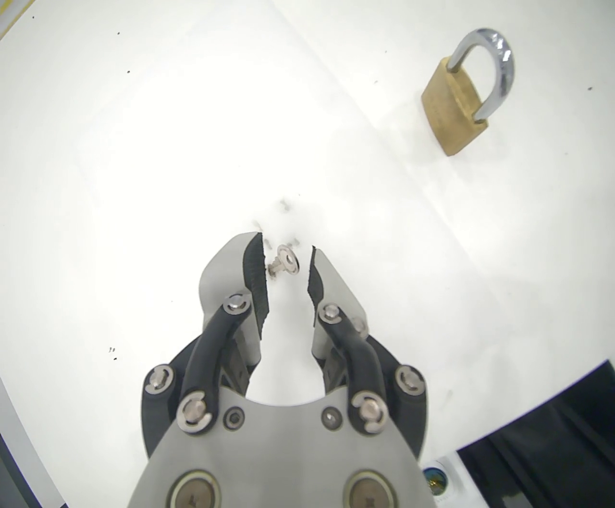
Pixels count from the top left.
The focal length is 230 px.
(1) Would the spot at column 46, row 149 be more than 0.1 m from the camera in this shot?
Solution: Yes
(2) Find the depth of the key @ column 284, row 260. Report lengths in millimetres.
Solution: 156 mm
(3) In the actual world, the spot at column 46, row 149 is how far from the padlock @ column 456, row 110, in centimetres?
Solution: 33 cm
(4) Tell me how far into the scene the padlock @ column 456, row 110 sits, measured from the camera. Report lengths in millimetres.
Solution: 120 mm
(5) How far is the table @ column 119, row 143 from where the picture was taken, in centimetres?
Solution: 18 cm
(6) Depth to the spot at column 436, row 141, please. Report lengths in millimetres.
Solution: 146 mm
